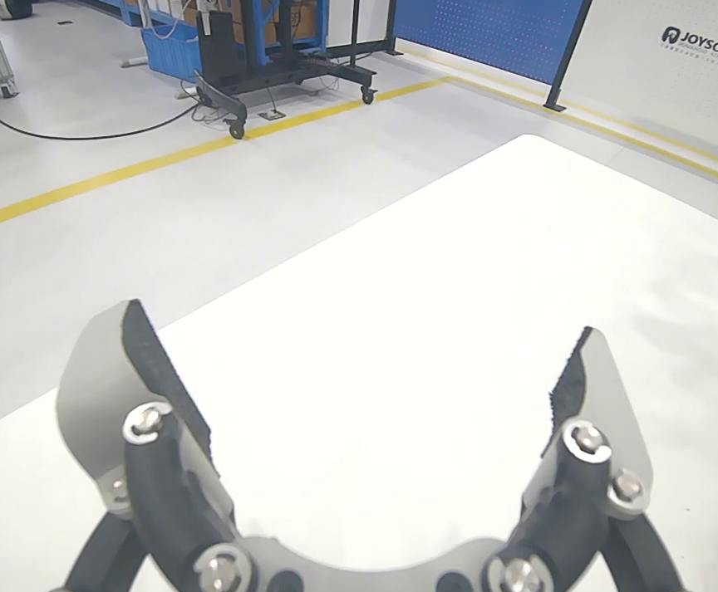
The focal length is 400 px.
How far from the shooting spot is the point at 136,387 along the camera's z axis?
0.259ft

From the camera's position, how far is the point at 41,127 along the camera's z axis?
6.442 feet

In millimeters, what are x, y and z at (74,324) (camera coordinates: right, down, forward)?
(-787, 78, 1100)

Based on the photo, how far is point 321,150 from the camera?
6.673 ft

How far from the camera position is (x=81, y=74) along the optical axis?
2.564 m

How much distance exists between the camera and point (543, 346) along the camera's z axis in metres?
0.384

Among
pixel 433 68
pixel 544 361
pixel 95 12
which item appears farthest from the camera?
pixel 95 12

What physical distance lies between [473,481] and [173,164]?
1.901 metres

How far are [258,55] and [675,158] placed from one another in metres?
2.748

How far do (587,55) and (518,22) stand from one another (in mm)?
556

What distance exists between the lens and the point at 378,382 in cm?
33.3

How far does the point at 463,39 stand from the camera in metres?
3.136

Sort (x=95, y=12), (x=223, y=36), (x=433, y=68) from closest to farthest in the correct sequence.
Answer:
(x=223, y=36) < (x=433, y=68) < (x=95, y=12)

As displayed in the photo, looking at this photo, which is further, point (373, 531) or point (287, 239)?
point (287, 239)

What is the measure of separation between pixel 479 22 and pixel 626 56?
1088mm

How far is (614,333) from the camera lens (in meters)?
0.409

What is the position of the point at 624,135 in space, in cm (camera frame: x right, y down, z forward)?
(187.6, -113.8, 271.3)

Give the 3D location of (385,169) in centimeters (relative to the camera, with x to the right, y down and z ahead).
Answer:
(12.7, -61.1, 194.5)

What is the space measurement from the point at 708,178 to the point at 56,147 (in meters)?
3.614

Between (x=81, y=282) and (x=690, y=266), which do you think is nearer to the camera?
(x=690, y=266)

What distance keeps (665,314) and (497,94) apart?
318.2 centimetres

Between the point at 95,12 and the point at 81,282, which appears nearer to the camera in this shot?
the point at 81,282

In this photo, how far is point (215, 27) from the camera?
198.4cm
